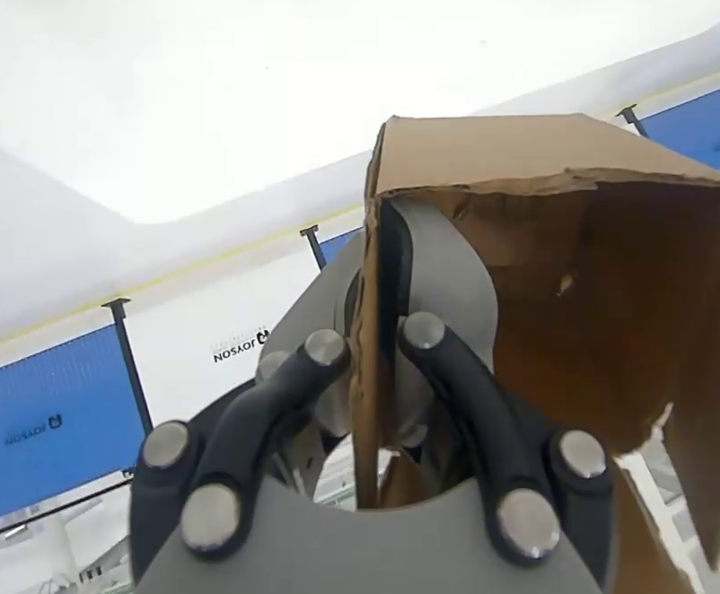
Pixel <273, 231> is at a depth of 307 cm.
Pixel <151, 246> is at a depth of 244 cm.
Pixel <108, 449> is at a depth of 291 cm.
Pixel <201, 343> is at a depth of 306 cm.
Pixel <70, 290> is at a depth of 257 cm.
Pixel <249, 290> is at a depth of 319 cm.
